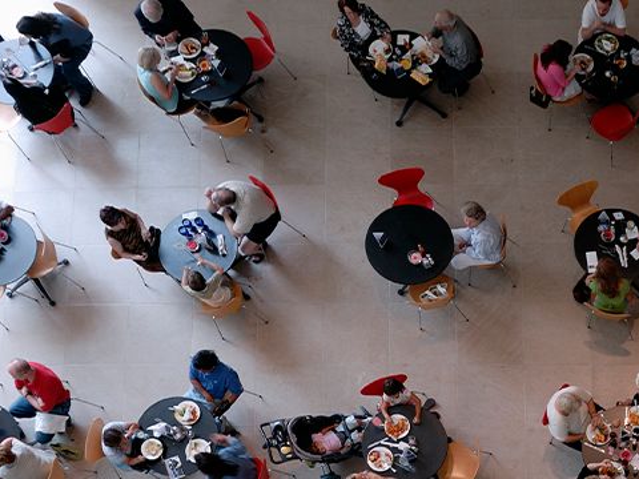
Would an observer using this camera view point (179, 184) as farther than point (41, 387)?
Yes

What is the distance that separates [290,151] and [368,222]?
1.25 metres

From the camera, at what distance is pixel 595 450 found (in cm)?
765

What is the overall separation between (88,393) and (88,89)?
357cm

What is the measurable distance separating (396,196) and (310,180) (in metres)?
0.97

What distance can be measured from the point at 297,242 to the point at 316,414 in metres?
1.88

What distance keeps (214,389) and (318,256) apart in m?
2.04

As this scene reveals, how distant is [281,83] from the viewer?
10037 millimetres

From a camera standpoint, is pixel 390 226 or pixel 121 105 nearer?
pixel 390 226

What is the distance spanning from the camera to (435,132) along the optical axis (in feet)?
31.8

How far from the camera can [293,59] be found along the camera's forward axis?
33.3ft

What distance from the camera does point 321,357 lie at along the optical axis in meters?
8.88

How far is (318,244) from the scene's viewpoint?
9.32 meters

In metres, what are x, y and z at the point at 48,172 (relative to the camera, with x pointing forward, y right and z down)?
(9.74, -3.13, -0.78)

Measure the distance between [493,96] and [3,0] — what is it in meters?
6.13

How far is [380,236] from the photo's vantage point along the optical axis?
330 inches

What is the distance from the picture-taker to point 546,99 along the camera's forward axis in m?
9.46

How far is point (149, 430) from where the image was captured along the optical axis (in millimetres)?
7845

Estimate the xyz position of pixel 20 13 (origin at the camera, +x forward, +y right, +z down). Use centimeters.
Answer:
(1046, -372, -281)

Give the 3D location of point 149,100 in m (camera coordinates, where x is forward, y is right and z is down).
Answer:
(9.27, -1.86, -1.52)
